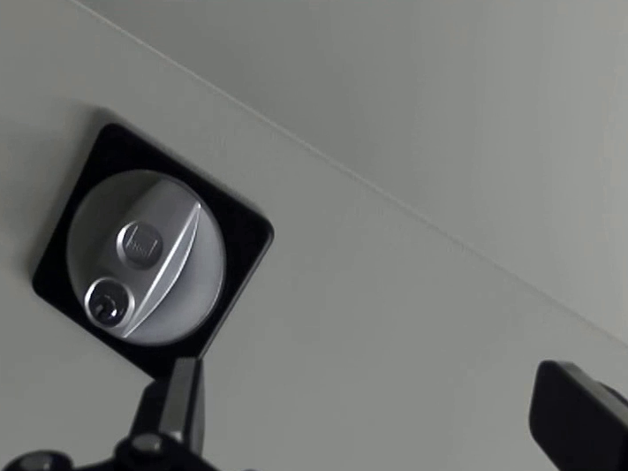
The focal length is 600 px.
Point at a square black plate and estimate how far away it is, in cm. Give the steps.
Location: (124, 152)
Edge pixels: (65, 206), (229, 309)
Apparent size = √((229 - 65)² + (309 - 206)²) = 194 px
Real size ≈ 8.4 cm
Distance = focal length · real size / apparent size = 600 · 8.4 / 194 = 26.0 cm
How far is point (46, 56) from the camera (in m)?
0.253
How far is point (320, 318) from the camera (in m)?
0.245
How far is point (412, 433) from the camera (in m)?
0.246
